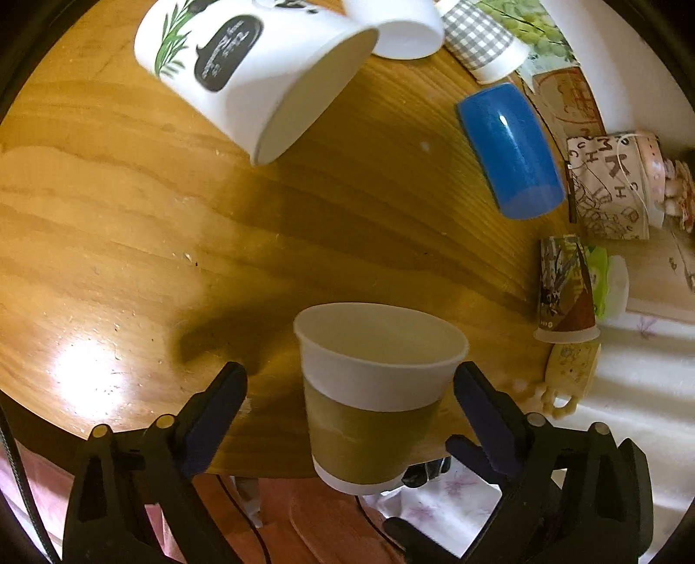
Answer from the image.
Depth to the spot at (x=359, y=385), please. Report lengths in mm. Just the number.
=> 81
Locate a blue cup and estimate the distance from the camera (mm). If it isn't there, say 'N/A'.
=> (x=508, y=150), 144 mm
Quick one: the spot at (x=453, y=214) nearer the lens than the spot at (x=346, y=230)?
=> No
